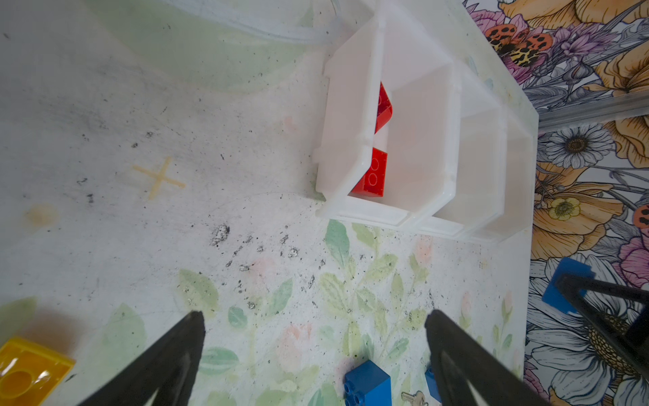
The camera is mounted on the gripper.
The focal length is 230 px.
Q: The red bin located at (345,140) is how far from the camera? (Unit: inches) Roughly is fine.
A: 7
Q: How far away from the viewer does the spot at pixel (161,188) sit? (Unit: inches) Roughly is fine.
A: 7
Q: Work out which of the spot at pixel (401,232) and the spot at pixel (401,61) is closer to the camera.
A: spot at pixel (401,61)
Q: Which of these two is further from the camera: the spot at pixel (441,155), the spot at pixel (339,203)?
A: spot at pixel (441,155)
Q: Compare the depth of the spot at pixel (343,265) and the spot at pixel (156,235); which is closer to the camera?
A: spot at pixel (156,235)
